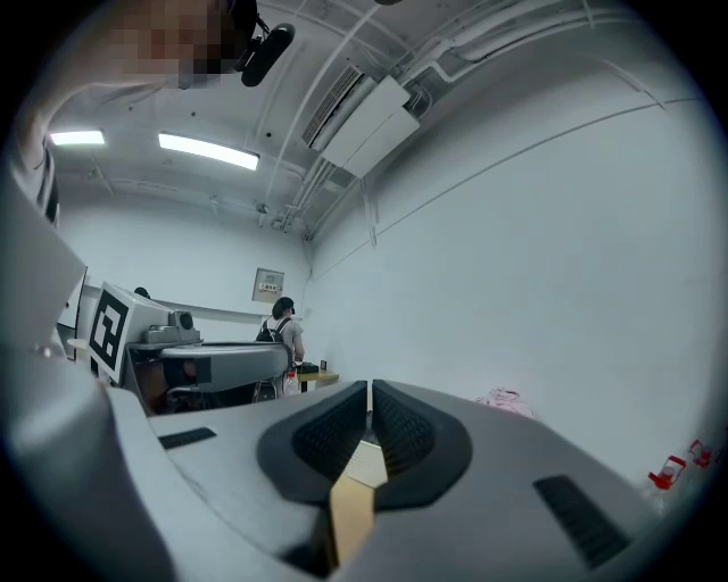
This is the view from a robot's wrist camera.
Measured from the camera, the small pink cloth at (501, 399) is 53.0 centimeters away.
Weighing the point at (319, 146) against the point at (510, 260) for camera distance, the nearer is the point at (510, 260).
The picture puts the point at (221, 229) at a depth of 232.0 centimeters.
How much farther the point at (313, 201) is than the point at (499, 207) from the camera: 175.8 centimeters.
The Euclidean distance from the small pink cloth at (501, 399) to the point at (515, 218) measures 92.4 centimeters.
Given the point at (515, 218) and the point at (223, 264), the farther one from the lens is the point at (223, 264).
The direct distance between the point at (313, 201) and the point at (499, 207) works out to 262.3 centimeters.
